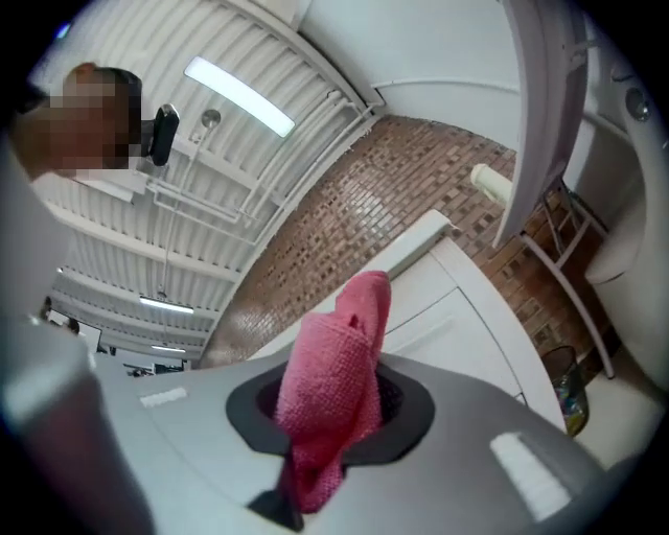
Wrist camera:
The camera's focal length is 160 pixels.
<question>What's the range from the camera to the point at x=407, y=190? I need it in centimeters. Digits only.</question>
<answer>94.5</answer>
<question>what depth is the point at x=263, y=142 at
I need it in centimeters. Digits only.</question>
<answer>152.8</answer>
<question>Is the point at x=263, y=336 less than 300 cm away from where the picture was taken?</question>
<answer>yep</answer>
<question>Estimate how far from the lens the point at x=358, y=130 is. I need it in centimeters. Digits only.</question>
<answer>155.5</answer>
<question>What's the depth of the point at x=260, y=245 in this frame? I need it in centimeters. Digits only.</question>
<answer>230.1</answer>
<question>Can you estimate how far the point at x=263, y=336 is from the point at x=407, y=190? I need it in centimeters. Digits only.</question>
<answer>191.5</answer>
